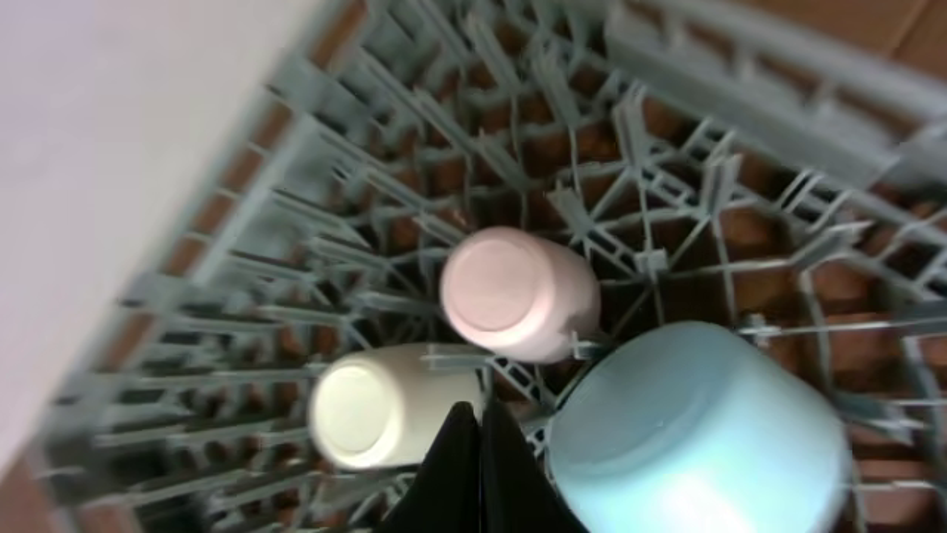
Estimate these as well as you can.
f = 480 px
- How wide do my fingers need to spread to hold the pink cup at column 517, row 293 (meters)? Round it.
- I'd say 0.06 meters.
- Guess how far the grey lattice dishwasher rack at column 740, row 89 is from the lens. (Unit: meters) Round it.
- Depth: 0.25 meters.
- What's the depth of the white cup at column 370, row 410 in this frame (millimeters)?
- 240 millimeters from the camera.
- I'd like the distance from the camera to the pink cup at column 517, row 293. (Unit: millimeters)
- The depth is 222 millimeters.
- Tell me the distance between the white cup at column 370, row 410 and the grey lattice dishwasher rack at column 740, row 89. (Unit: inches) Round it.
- It's about 10 inches.
